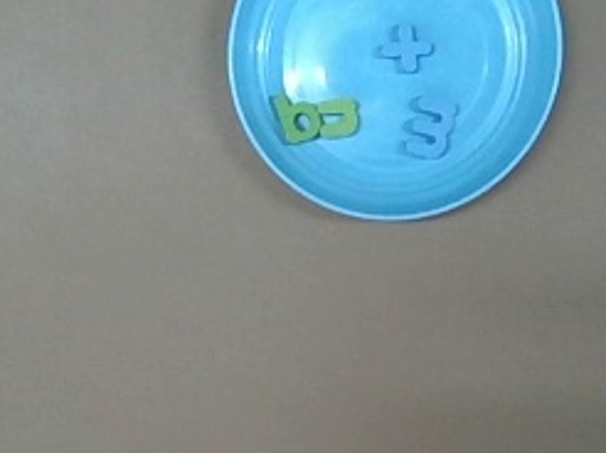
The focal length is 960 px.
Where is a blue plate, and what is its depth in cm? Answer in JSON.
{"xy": [395, 43], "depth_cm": 59.0}
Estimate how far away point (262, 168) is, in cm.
61.2
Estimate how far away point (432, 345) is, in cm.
61.9
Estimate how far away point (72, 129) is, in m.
0.618
